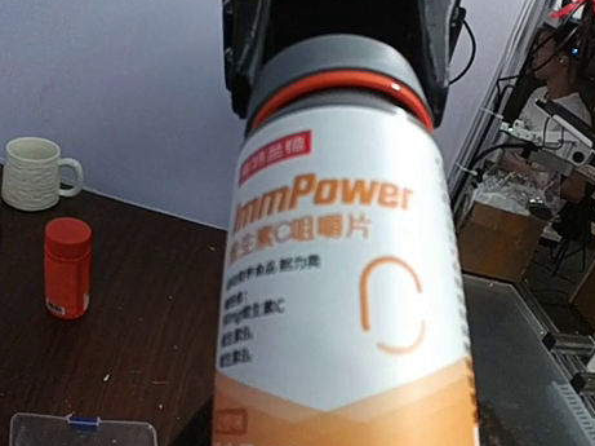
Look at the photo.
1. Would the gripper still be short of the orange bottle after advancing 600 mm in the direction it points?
no
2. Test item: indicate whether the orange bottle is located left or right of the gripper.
left
